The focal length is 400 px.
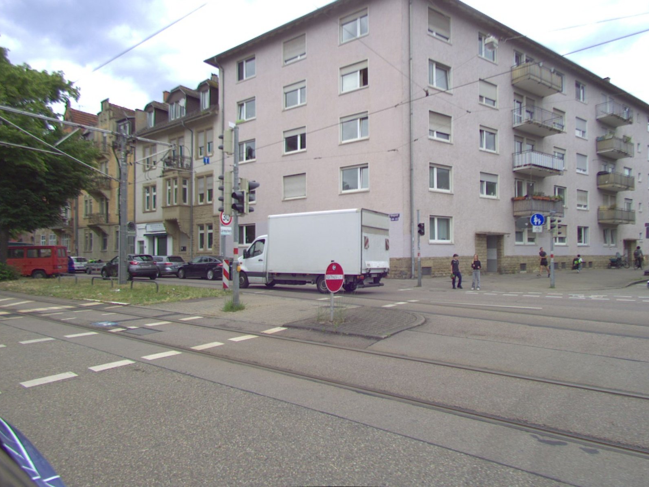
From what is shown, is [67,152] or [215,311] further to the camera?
[67,152]

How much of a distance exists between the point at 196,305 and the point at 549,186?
2733 centimetres

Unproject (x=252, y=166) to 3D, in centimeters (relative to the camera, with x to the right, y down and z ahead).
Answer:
(-500, -518, 2825)

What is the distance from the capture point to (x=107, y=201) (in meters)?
40.5

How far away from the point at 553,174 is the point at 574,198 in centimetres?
560

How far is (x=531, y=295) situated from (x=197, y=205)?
2540cm

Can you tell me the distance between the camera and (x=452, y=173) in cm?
2352

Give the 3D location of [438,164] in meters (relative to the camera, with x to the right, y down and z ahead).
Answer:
(6.54, -4.38, 22.91)

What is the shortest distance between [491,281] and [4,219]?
83.2 ft

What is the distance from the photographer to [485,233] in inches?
987

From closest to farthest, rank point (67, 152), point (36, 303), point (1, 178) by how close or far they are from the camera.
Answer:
point (36, 303), point (1, 178), point (67, 152)

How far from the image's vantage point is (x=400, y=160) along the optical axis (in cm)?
2138

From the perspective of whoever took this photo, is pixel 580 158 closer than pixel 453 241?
No

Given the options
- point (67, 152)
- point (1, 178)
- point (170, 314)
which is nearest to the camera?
point (170, 314)

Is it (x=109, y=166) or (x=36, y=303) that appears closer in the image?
(x=36, y=303)

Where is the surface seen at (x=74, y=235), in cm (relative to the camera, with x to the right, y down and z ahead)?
(-2693, -83, 4475)

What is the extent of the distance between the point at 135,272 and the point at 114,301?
1135 centimetres

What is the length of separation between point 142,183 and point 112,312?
1132 inches

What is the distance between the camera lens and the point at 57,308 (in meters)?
12.4

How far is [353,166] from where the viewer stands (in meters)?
23.1

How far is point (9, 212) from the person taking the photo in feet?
68.1

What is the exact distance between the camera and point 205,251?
1240 inches

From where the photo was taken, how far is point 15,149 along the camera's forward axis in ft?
63.6
